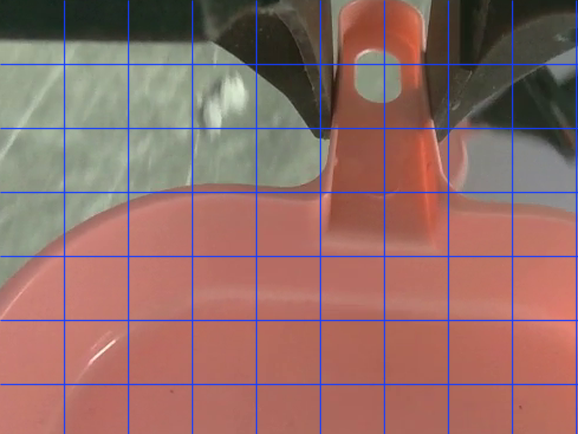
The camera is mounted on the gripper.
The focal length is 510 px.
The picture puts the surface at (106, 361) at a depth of 11.9 cm.
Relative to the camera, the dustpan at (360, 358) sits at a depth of 12.3 cm.
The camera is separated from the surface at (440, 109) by 11.0 cm.
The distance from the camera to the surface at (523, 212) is 10.5 cm.
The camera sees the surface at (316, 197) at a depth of 11.5 cm.
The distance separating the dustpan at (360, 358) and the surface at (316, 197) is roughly 4.0 cm.
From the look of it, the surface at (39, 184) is 50.2 cm from the camera.
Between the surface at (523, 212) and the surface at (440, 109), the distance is 2.9 cm.
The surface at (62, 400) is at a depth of 11.3 cm.
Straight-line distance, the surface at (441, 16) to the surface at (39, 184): 47.5 cm.
